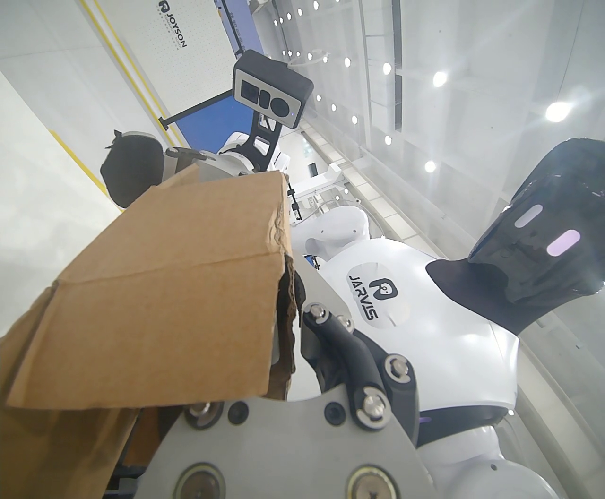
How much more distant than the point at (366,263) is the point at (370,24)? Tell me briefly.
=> Roughly 423 cm.
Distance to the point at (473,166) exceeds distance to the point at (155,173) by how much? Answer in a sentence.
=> It's 401 cm farther away.
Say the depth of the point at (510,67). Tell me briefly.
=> Roughly 305 cm from the viewpoint.
